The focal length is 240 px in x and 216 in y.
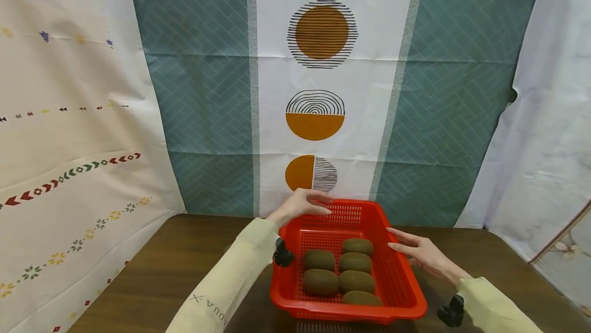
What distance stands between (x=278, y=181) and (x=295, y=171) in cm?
6.6

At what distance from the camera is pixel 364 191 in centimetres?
71.4

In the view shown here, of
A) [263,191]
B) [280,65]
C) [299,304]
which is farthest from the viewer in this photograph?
[263,191]

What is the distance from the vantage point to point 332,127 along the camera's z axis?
63.9 centimetres

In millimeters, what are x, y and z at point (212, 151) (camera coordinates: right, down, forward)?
(-230, -45, 655)

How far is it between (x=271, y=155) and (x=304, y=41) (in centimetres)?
32.6

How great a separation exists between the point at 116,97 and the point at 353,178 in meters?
0.64

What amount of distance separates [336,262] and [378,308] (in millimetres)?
211

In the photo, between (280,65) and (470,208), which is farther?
(470,208)

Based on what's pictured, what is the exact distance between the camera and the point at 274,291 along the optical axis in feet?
1.39

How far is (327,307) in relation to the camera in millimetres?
392

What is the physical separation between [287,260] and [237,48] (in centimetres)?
50.5

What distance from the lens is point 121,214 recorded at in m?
0.62

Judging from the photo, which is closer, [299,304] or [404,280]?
[299,304]

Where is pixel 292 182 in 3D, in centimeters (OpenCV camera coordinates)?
(-0.8, 5.2, 71.1)

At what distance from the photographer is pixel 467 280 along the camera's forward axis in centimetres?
40.3

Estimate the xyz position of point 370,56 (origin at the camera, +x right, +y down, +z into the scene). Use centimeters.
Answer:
(17.4, -28.3, 56.4)

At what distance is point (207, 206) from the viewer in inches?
30.09

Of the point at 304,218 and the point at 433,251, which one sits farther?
the point at 304,218

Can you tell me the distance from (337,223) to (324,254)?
13.4 cm

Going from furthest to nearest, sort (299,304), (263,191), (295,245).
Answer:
(263,191) → (295,245) → (299,304)

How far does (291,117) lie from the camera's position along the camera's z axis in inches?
25.18

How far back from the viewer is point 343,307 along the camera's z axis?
15.40 inches
